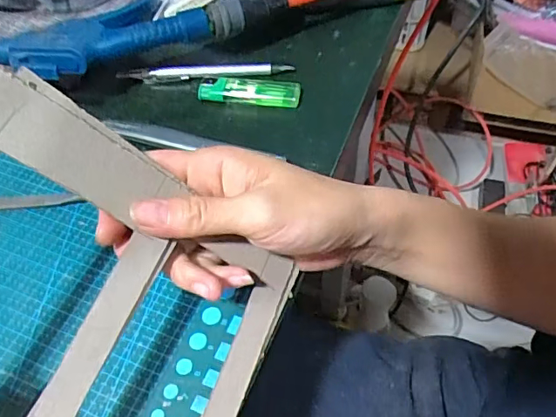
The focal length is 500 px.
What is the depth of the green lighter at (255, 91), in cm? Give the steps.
Edges: (198, 88), (301, 95)
Physical span parallel to the image plane ≈ 8.0 cm
Span in the image = √((301 - 198)² + (95 - 88)²) = 103 px
Distance from the camera = focal length · physical span / span in the image = 500 · 8.0 / 103 = 38.8 cm
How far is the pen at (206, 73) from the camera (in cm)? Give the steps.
Edges: (118, 77), (293, 66)
Physical span parallel to the image plane ≈ 14.2 cm
Span in the image = √((293 - 118)² + (77 - 66)²) = 175 px
Distance from the camera = focal length · physical span / span in the image = 500 · 14.2 / 175 = 40.6 cm
